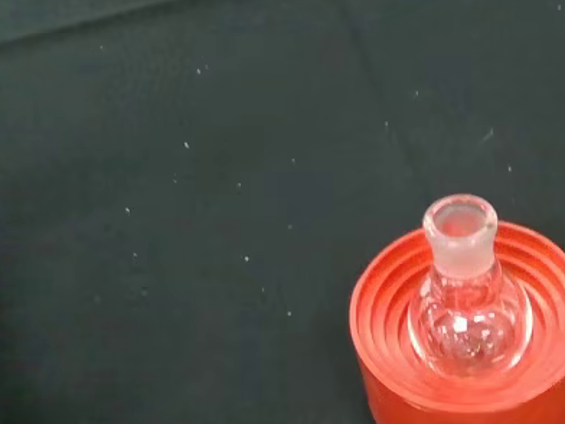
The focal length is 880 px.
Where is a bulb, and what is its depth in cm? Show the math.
Pixel: (470, 313)
Edges: (470, 195), (470, 375)
Size in pixels = 375 - 195 = 180 px
Actual size ≈ 7.1 cm
Distance from the camera = focal length * actual size / size in pixels = 880 * 7.1 / 180 = 34.7 cm
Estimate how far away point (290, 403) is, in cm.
37.8
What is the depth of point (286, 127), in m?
0.498
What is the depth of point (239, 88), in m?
0.527
